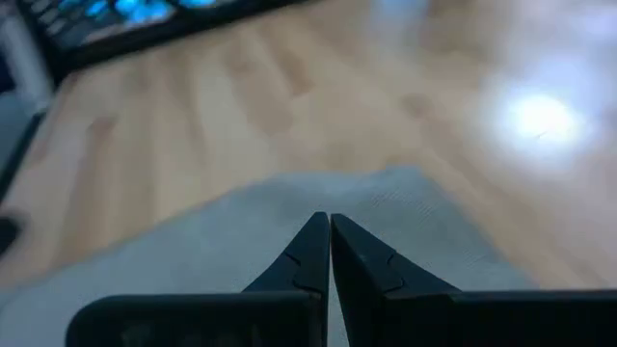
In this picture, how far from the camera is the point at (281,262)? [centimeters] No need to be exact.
7 centimeters.
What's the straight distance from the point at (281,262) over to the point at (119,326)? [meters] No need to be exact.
0.04 meters.
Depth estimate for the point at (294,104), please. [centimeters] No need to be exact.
31 centimeters.
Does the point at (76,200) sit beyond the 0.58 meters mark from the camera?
No.
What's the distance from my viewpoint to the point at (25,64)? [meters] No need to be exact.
0.41 meters.
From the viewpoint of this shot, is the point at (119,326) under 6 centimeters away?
Yes.
